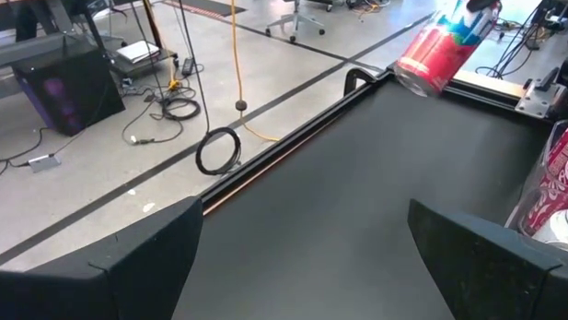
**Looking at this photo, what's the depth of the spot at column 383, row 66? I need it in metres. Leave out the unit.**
2.634

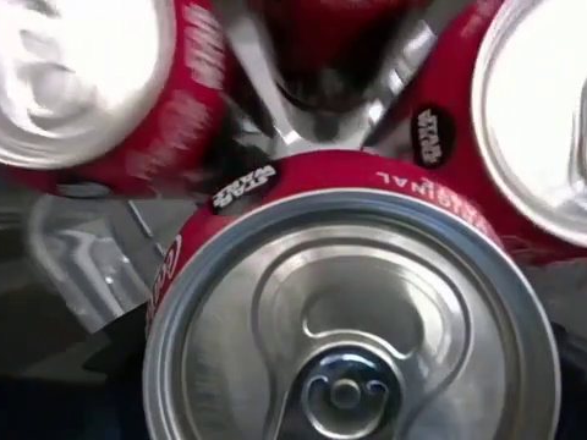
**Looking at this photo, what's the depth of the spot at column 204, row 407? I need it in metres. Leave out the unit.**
0.063

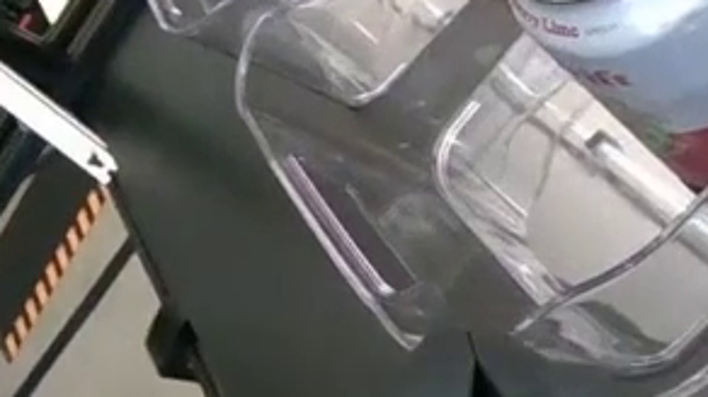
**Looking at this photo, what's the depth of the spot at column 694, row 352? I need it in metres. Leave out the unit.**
0.255

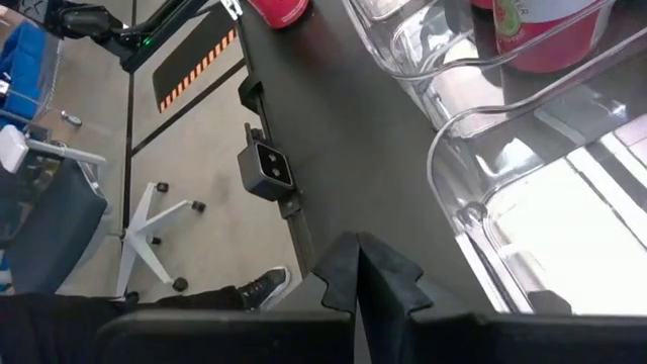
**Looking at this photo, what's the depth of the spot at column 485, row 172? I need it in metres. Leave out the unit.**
0.245

